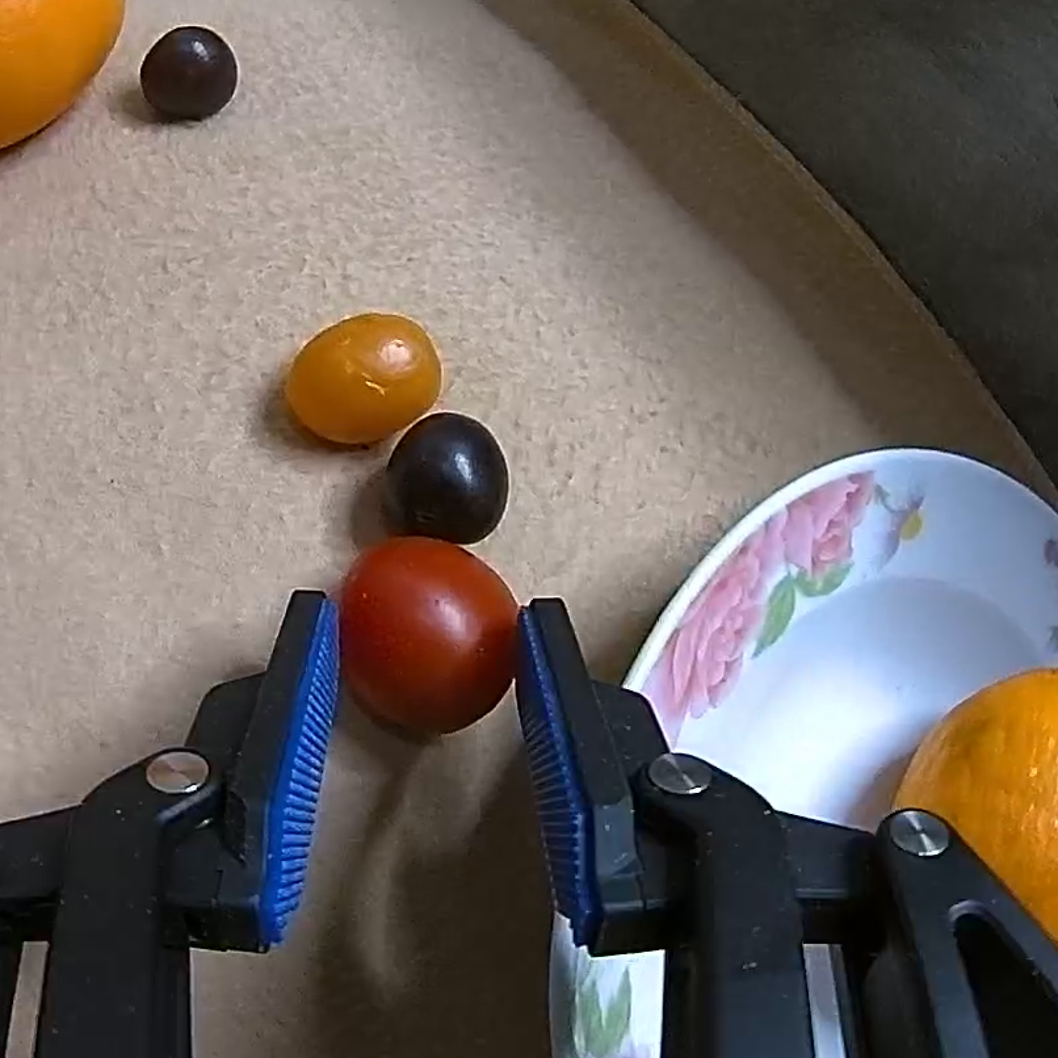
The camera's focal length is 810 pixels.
the dark fruit located at (446, 477) camera range:
0.139 m
which farther the red tomato or the flowered plate:
The flowered plate
the small orange fruit located at (364, 378) real width:
0.030 m
farther from camera (the small orange fruit located at (364, 378) vs the tan blanket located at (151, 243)):
The tan blanket
